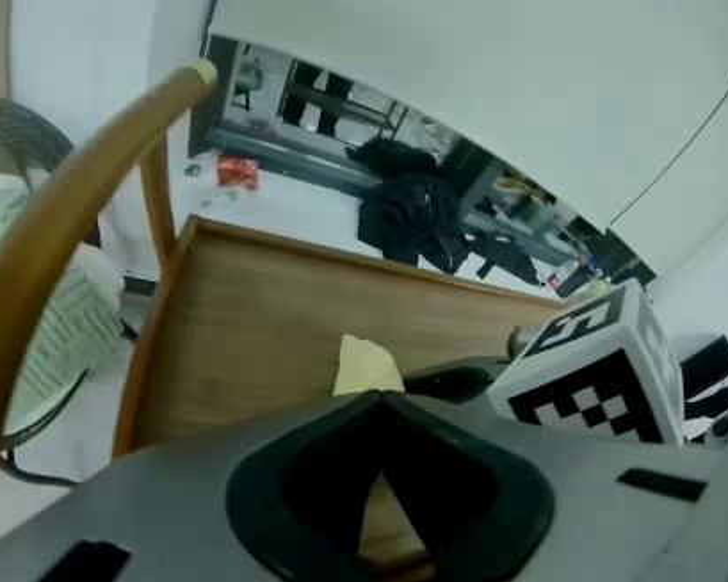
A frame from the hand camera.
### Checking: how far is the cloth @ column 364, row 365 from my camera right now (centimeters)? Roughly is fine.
around 22 cm

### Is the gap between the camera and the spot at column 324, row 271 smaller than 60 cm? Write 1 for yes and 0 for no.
1

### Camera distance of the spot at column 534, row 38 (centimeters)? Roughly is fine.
around 42 cm

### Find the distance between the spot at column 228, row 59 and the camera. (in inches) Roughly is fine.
around 23 in

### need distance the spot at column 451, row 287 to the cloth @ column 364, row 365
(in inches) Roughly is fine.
around 7 in

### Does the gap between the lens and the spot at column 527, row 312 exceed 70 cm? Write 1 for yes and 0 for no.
0

